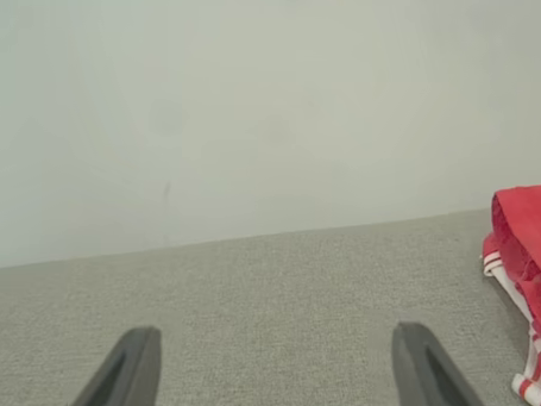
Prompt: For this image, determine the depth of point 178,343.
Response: 13.0in.

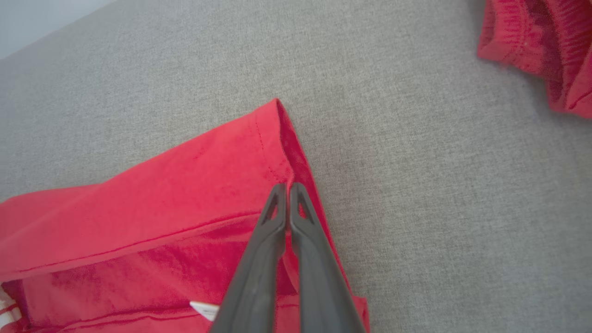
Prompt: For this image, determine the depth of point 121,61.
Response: 8.1in.

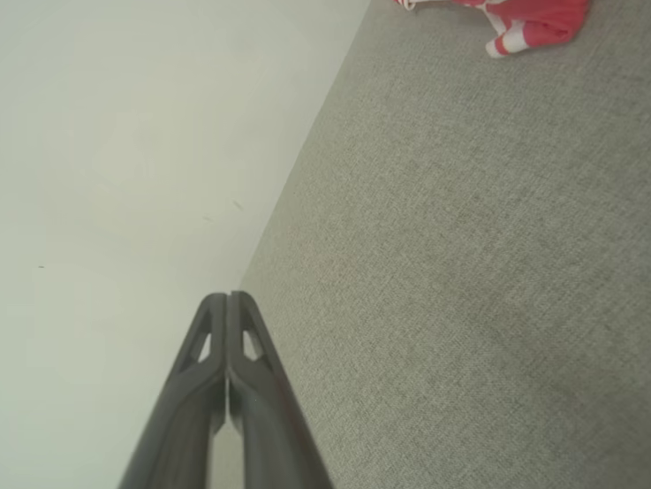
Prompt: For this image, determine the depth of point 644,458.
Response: 5.2in.

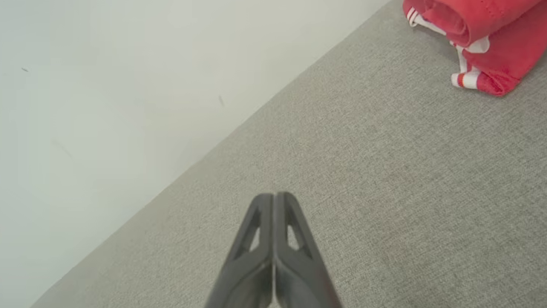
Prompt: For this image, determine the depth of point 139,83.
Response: 23.7in.

